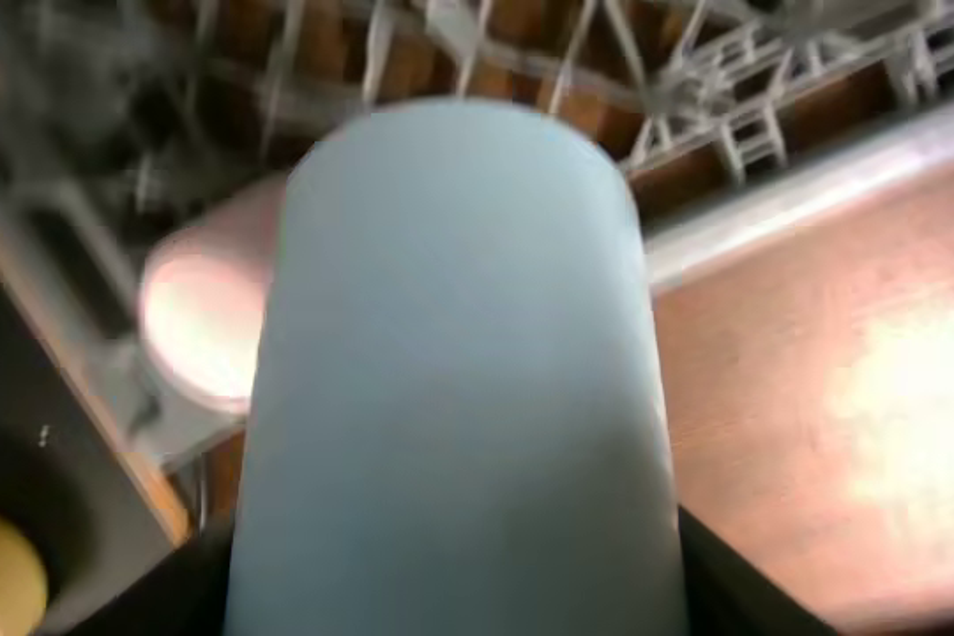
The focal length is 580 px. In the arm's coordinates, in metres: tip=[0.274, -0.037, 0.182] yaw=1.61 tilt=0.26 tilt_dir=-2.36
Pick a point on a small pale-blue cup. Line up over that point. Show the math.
Small pale-blue cup: pixel (456, 354)
Spot straight below the gripper: (523, 298)
Error right in the image ≈ 0.004 m
Error up in the image ≈ 0.037 m (measured in the arm's xy plane; from this camera angle, the point appears below the landing spot)
Image right, in the arm's axes = (cos(yaw), sin(yaw)) = (cos(1.61), sin(1.61)) = (-0.039, 0.999)
Image up, in the arm's axes = (-sin(yaw), cos(yaw)) = (-0.999, -0.039)
Move = error right · image right + error up · image up = 0.004 · (-0.039, 0.999) + 0.037 · (-0.999, -0.039) = (-0.037, 0.003) m
Target = tip + move = (0.274, -0.037) + (-0.037, 0.003) = (0.237, -0.034) m
Length of the move = √((-0.037)² + 0.003²) = 0.037 m
Already lined up (within 0.02 m)? 0.037 ≥ 0.02, so no
